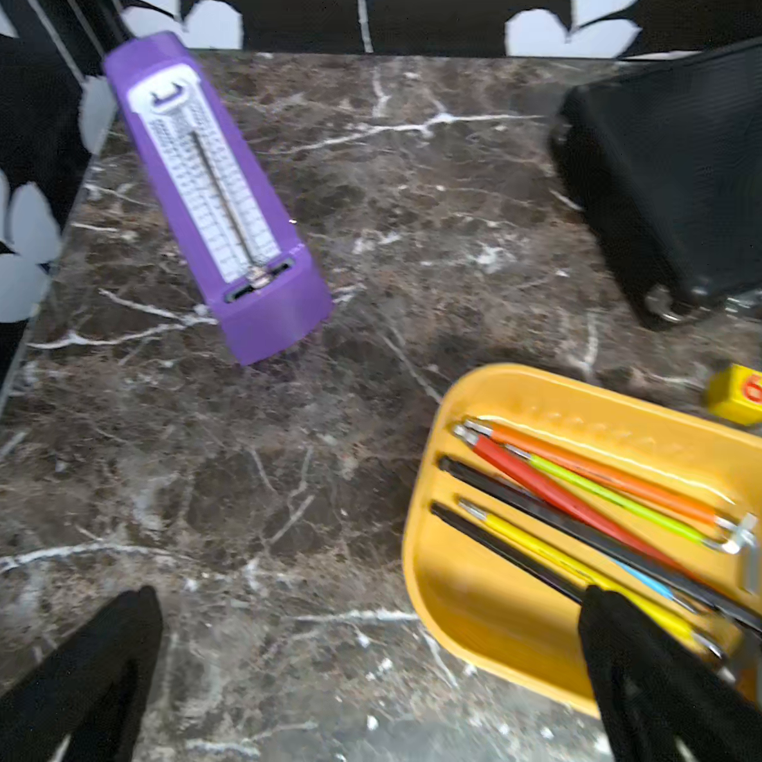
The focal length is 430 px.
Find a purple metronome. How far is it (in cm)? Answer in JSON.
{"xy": [245, 251], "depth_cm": 28.4}
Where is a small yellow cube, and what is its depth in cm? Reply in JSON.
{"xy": [742, 390], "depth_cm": 30.3}
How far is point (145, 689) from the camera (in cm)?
9.0
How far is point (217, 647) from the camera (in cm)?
28.7
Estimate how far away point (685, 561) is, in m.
0.29
